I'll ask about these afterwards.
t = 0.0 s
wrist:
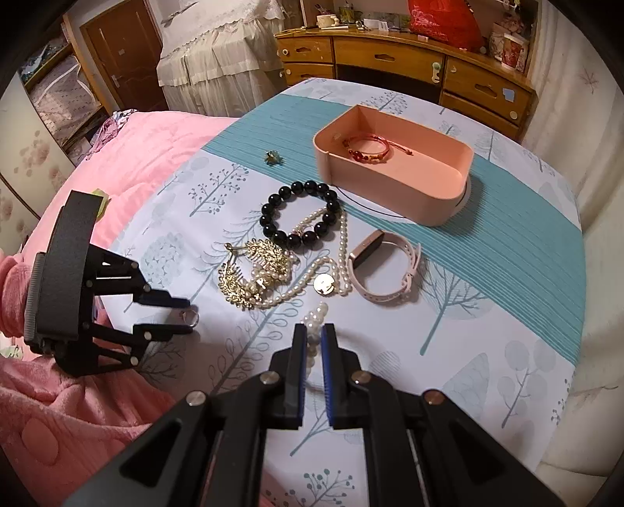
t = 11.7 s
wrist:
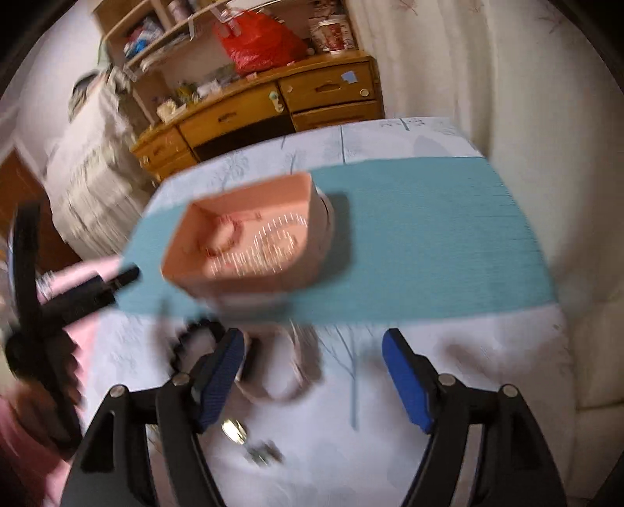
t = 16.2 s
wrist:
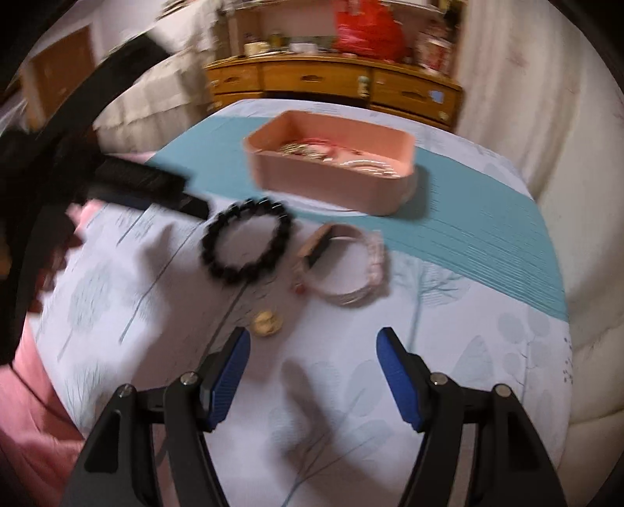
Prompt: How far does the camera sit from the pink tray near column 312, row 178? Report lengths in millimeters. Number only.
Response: 213

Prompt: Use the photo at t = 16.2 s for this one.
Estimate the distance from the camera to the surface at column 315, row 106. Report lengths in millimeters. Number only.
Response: 410

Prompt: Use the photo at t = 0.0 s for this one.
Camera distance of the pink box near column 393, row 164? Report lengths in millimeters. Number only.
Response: 276

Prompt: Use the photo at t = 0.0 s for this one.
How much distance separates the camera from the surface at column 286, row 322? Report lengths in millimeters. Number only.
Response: 208

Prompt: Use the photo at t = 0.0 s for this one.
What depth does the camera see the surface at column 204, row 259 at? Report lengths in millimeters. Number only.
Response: 252

